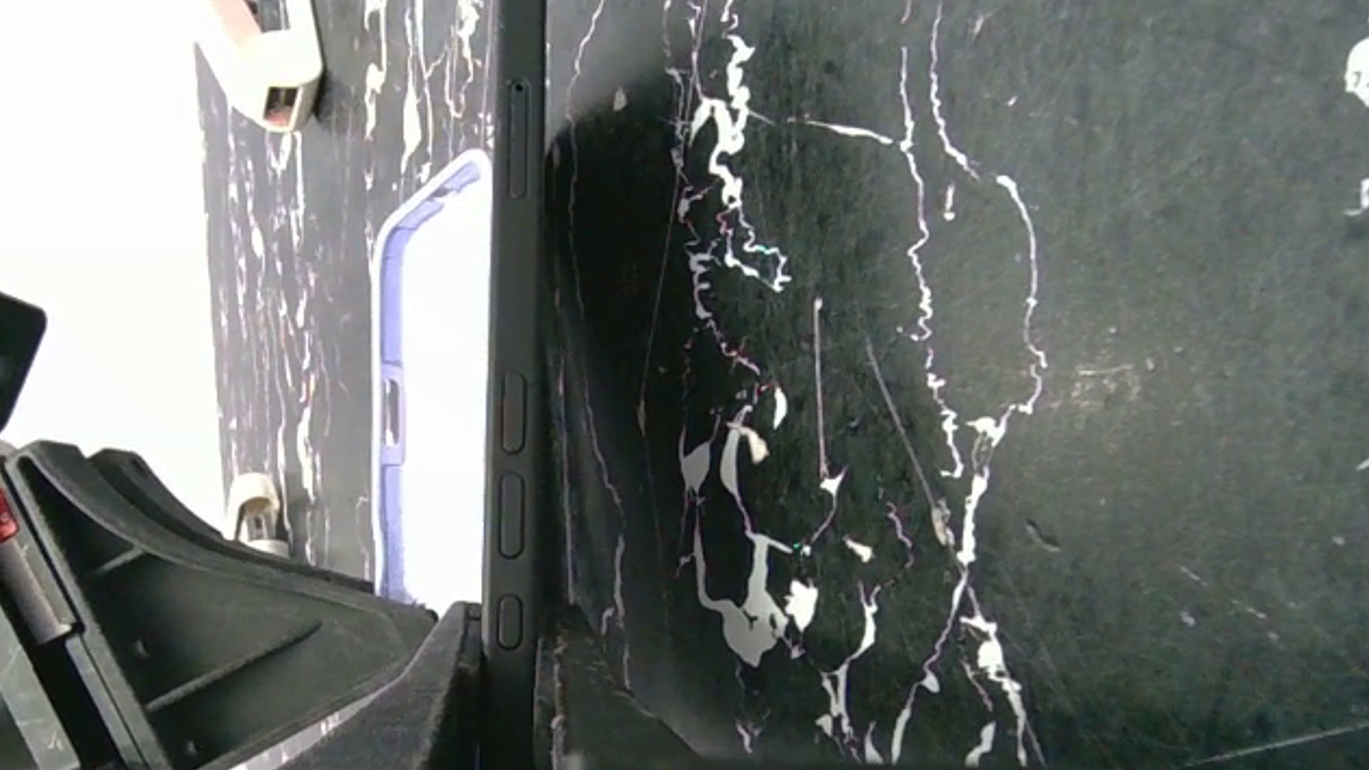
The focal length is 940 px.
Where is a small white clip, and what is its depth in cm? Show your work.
Location: (267, 61)
Edge pixels: (207, 58), (322, 58)
Size in pixels = 322 - 207 = 115 px
Physical size ≈ 4.5 cm
Depth = focal length × physical size / size in pixels = 940 × 4.5 / 115 = 36.8 cm
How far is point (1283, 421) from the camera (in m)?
0.086
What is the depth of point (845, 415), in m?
0.134
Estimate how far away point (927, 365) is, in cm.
12.1
